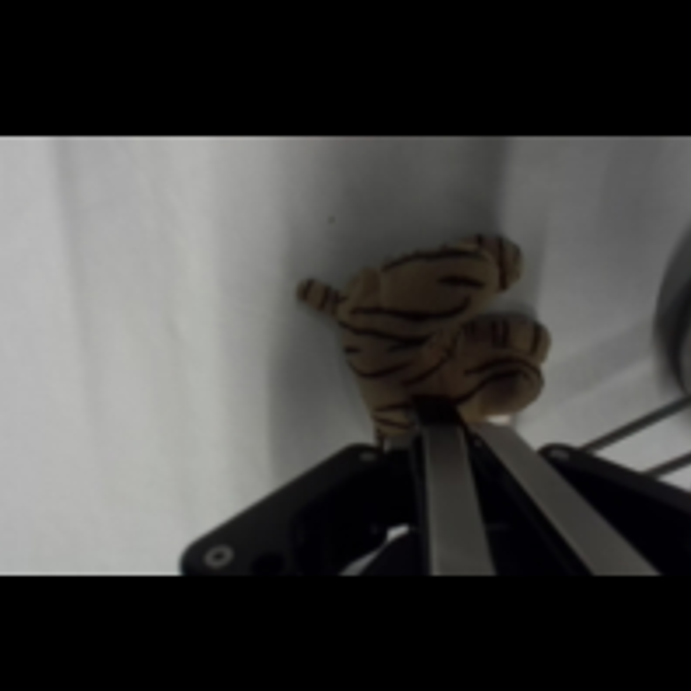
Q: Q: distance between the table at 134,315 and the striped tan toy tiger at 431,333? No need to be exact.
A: 6 inches
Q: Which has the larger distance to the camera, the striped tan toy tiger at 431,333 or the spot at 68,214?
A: The spot at 68,214
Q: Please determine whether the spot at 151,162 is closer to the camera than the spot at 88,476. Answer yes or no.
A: Yes
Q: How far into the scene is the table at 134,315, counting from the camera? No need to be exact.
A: 9 inches
